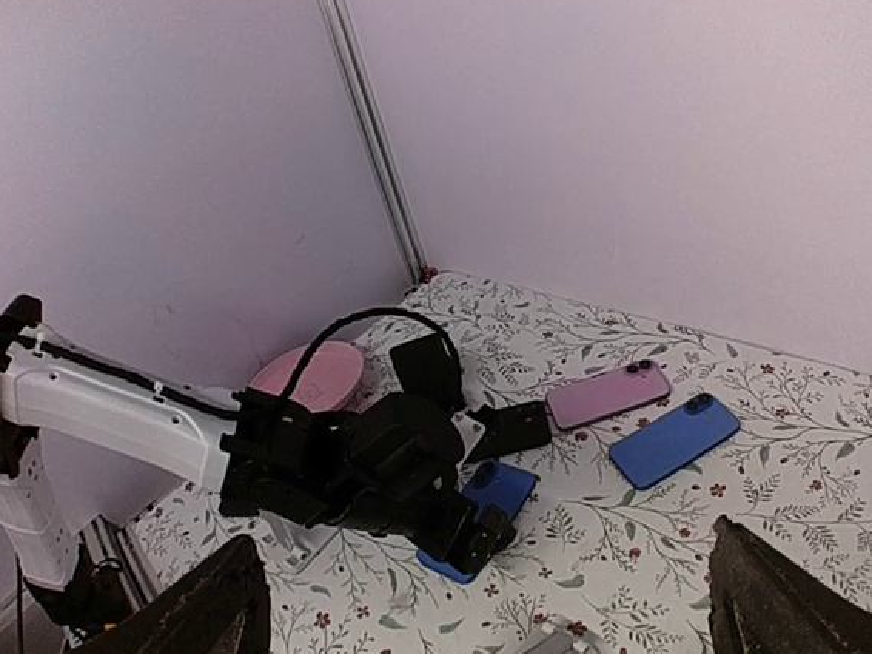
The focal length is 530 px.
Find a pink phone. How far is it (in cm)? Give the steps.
Location: (607, 394)
Endpoints: (551, 412), (663, 375)
Span in the image = √((663 − 551)² + (412 − 375)²) = 118 px
Actual span ≈ 14.6 cm
Distance from the camera = focal length × actual span ÷ span in the image = 530 × 14.6 ÷ 118 = 65.6 cm
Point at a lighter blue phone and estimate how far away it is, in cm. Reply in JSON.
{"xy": [689, 431], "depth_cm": 54.2}
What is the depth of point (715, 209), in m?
0.572
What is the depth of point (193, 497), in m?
0.630
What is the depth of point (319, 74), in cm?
78.3
